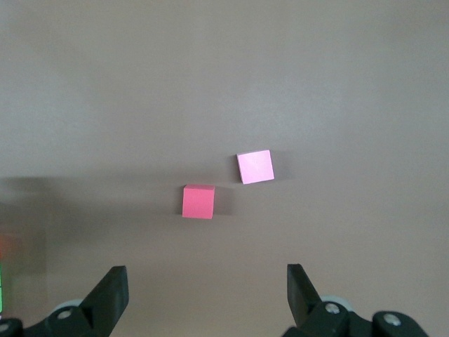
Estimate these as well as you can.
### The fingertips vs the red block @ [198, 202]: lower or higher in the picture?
lower

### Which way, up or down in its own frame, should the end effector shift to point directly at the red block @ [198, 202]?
down

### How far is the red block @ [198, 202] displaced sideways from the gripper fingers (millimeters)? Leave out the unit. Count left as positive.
42

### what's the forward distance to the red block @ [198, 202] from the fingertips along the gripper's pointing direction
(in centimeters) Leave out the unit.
37.8

